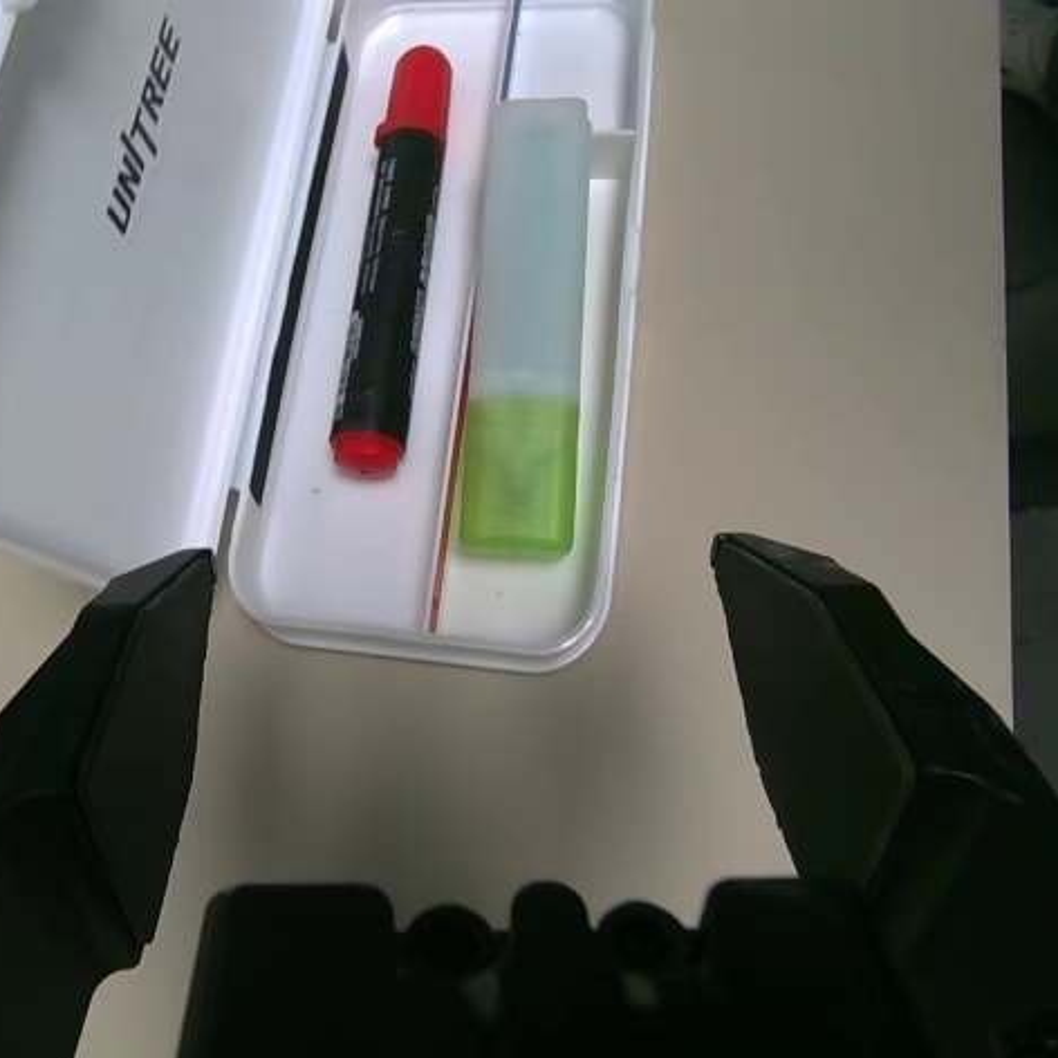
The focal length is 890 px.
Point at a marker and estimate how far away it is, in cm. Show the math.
Position in the image: (384, 330)
Edge pixels: (362, 256), (428, 266)
Apparent span = √((428 − 362)² + (266 − 256)²) = 67 px
Real span ≈ 1.7 cm
Distance from the camera = focal length × real span ÷ apparent span = 890 × 1.7 ÷ 67 = 22.6 cm
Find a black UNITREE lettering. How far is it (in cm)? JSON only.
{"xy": [140, 140], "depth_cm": 18.7}
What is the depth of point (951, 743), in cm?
7.7
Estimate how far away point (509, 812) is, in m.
0.187
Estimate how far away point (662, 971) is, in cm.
6.1
